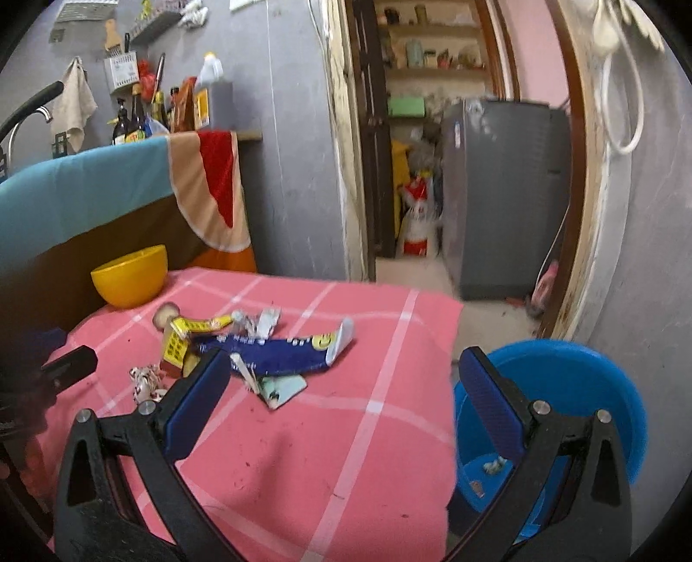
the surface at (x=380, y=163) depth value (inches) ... 52.8
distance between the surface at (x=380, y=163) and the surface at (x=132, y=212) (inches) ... 49.4
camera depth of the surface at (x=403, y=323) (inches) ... 9.0
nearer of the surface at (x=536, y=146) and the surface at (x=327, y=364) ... surface at (x=327, y=364)
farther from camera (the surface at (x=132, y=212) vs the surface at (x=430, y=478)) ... surface at (x=132, y=212)
